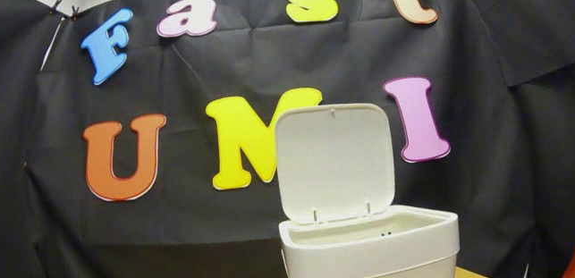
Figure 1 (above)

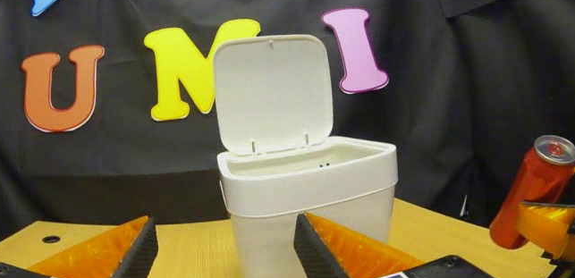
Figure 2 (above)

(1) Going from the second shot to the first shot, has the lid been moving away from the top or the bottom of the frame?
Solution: the top
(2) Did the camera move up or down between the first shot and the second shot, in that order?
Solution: down
